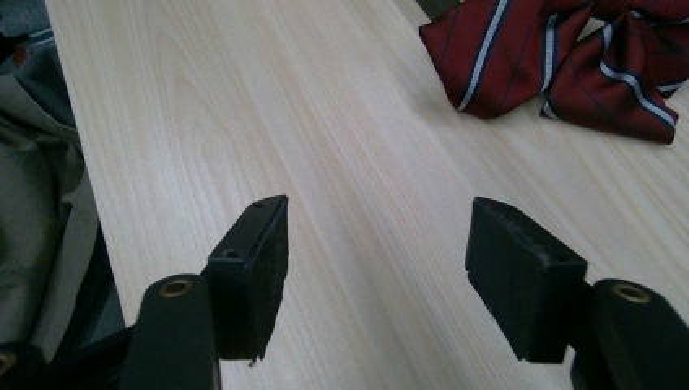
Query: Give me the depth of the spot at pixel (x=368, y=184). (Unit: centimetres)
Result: 19.3 centimetres.
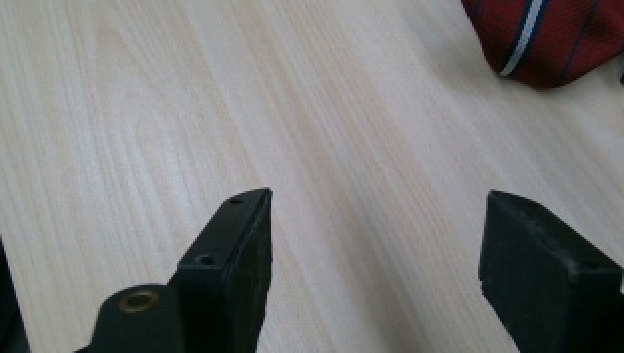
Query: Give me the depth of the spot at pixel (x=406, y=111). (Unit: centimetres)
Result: 17.1 centimetres.
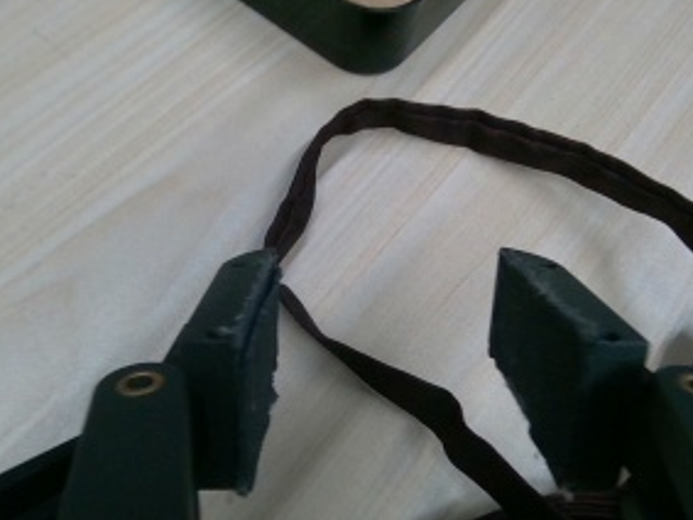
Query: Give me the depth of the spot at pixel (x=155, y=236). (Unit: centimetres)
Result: 16.3 centimetres.
